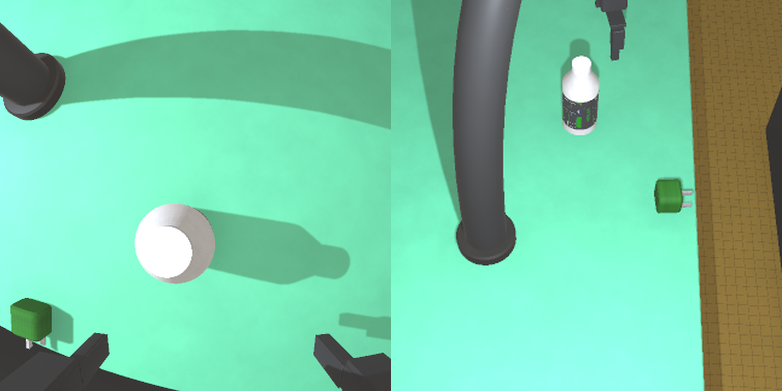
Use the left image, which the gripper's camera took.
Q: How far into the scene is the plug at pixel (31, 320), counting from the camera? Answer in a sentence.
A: I'd estimate 10.3 inches.
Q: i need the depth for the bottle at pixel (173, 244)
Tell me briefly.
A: 6.5 inches.
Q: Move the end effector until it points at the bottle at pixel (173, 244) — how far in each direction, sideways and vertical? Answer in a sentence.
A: Slide 0.9 inches left and 1.9 inches up.
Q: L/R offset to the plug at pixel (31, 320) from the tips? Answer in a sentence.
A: That's 7.9 inches left.
